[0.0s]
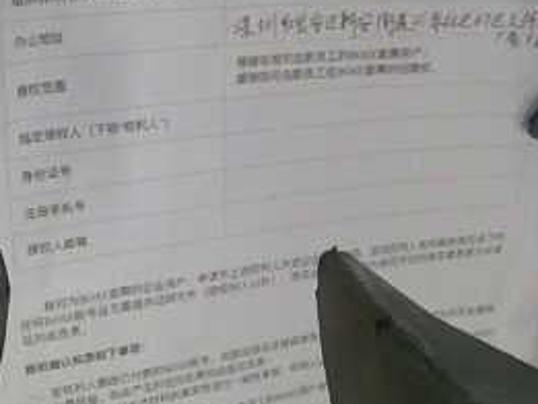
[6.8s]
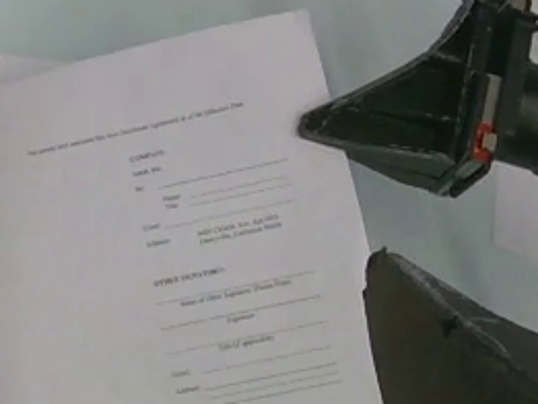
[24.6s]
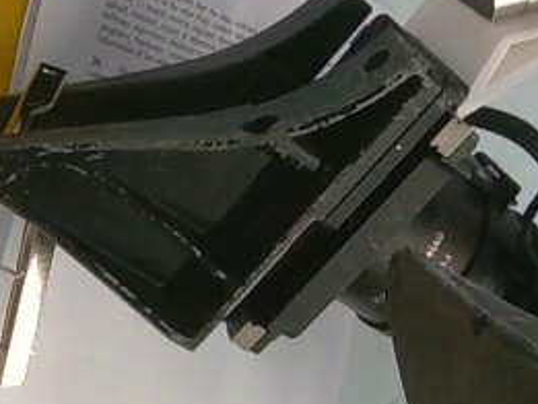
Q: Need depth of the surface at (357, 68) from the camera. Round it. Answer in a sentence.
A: It's 0.21 meters away.
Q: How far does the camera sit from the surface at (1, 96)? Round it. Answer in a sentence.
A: The depth is 0.26 meters.
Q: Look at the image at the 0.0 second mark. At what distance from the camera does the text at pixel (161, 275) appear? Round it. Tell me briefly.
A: 0.26 meters from the camera.
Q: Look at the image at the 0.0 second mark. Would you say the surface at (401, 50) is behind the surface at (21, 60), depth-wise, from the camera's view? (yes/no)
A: Yes.
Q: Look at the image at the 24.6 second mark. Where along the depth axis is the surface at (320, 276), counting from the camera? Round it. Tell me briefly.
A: Maybe 0.22 meters.
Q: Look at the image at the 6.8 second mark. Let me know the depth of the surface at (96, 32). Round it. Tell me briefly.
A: About 0.55 meters.
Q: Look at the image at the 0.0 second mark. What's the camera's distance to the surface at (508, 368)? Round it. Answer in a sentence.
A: It's 0.10 meters away.
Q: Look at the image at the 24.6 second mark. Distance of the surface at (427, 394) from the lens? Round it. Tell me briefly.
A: Estimated at 0.13 meters.
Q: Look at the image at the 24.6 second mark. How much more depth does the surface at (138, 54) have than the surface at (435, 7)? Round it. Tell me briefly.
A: 0.05 meters farther.
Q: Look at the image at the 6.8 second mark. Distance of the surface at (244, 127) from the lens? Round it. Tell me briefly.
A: 0.45 meters.
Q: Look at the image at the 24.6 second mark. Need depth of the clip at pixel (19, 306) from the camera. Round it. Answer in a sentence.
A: The camera is 0.25 meters from the clip at pixel (19, 306).
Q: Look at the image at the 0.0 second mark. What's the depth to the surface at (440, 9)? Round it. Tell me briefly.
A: Approximately 0.28 meters.
